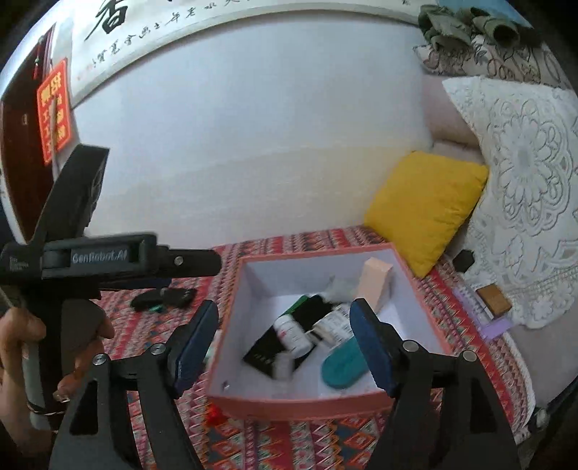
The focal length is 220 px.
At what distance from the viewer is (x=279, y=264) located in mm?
480

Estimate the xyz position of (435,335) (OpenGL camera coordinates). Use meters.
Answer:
(0.224, -0.137, -0.255)

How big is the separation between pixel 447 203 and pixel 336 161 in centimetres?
39.5

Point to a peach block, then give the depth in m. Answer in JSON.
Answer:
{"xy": [376, 282], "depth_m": 0.404}

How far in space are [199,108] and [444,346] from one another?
872 mm

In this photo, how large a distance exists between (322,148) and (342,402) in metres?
0.706

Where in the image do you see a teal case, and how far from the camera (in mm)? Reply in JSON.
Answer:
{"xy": [343, 365], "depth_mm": 323}

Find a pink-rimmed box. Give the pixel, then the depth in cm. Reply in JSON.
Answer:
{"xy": [300, 401], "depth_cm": 20.6}

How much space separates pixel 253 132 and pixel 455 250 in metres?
0.746

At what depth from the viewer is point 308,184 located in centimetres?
75.4

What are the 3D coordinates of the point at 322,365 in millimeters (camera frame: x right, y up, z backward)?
(64, -205, -332)

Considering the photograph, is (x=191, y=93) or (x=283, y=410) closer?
(x=283, y=410)

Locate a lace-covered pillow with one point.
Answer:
(524,188)

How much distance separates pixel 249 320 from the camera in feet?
1.468

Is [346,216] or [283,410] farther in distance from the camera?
[346,216]

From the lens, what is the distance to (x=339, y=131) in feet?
2.189

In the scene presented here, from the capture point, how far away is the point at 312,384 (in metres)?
0.326

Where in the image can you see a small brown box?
(493, 298)

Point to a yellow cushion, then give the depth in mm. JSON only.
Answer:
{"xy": [426, 206], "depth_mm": 528}

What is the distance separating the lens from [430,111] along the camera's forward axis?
0.553 meters

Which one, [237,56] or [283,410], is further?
[237,56]

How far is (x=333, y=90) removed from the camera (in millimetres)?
600

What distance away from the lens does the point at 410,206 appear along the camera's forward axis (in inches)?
22.87
